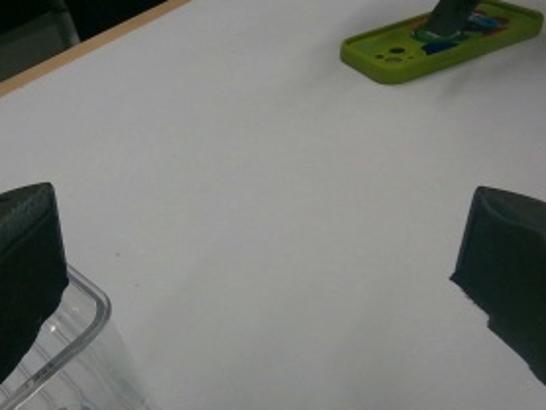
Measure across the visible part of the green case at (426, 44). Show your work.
Actual size ≈ 16.3 cm
Edges: (354, 67), (534, 11)
Size in pixels = √((534 - 354)² + (67 - 11)²) = 189 px
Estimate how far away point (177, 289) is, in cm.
21.0
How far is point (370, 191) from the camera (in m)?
0.241
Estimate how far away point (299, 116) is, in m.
0.311
